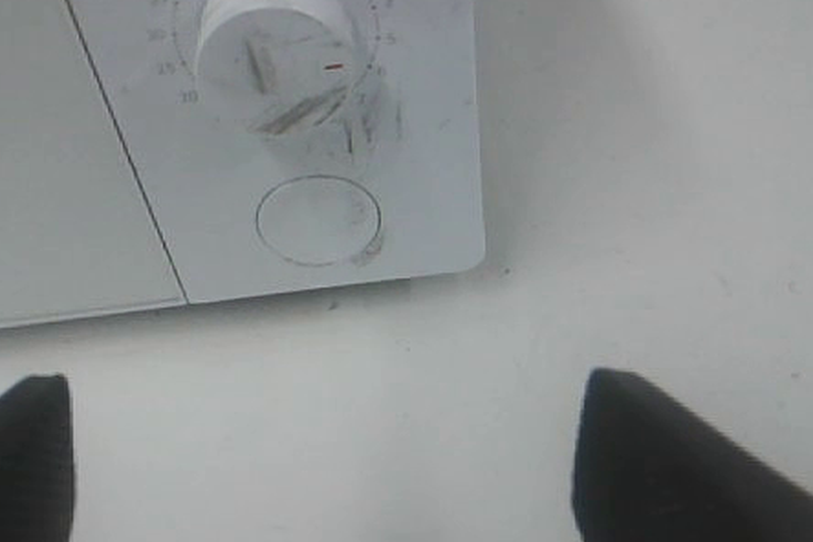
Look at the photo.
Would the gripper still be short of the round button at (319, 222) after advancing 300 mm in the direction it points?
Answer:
Nope.
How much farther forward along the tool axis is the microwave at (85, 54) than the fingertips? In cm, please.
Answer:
Approximately 12.1 cm.
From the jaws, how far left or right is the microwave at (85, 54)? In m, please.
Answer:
Left: 0.055 m.
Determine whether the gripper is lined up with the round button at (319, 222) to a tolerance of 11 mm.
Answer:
Nope.
